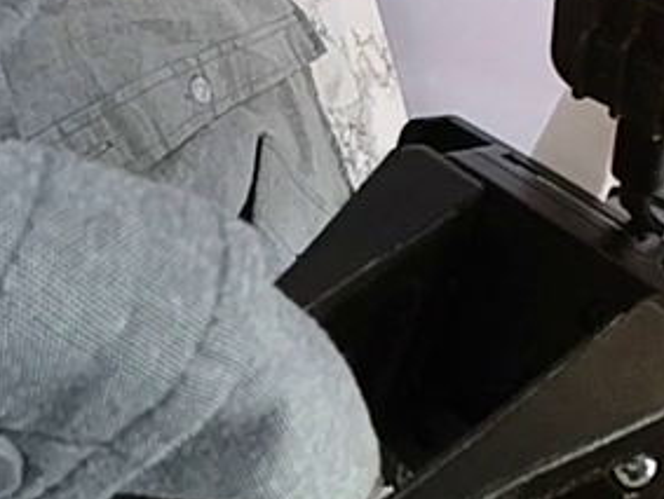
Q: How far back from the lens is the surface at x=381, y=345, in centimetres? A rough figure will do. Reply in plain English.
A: Looking through the camera, the surface at x=381, y=345 is about 15 cm away.
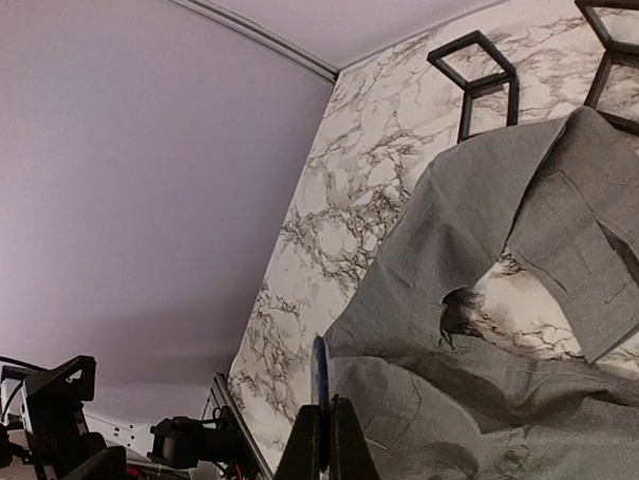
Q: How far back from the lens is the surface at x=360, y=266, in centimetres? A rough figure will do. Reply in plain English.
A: Looking through the camera, the surface at x=360, y=266 is about 45 cm away.
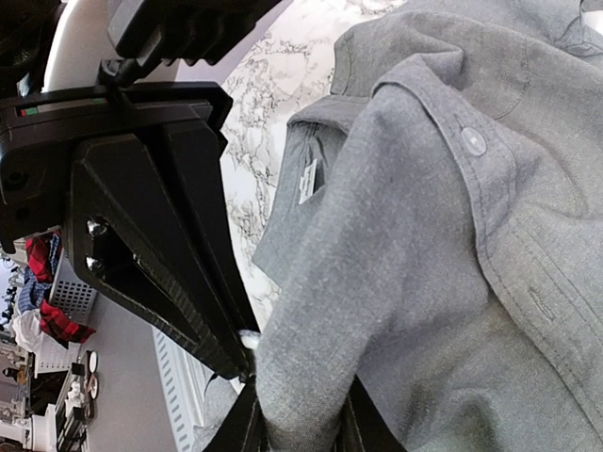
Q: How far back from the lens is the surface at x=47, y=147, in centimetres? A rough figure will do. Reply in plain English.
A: Looking through the camera, the surface at x=47, y=147 is about 7 cm away.
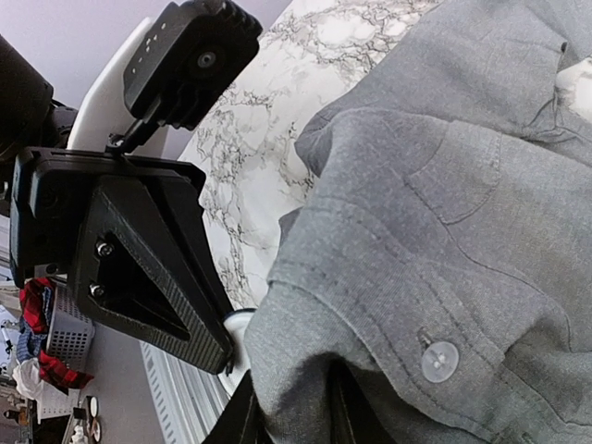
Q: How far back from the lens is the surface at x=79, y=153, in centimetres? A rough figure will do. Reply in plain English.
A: Looking through the camera, the surface at x=79, y=153 is about 11 cm away.
